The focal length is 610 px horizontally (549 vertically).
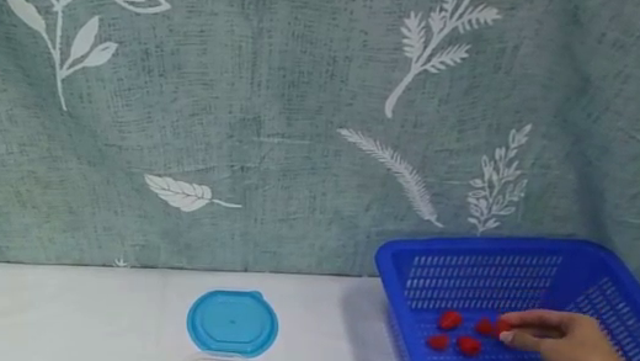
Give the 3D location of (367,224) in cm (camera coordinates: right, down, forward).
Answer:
(5.2, 5.6, 70.5)

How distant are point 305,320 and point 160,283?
0.182 m

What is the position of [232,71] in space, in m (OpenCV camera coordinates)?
(-0.077, -0.104, 0.543)

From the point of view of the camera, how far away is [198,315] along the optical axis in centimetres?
66.5

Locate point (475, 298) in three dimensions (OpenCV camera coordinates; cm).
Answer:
(17.4, 15.0, 72.1)

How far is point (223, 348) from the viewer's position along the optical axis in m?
0.641

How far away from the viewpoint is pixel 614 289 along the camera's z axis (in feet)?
2.287

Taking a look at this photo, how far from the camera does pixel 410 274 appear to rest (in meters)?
0.688

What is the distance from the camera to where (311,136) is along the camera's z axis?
1.992ft

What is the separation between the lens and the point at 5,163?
56.9 centimetres

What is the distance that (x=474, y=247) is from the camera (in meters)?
0.703

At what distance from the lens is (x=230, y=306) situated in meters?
0.684

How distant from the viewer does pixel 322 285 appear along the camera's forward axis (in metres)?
0.735
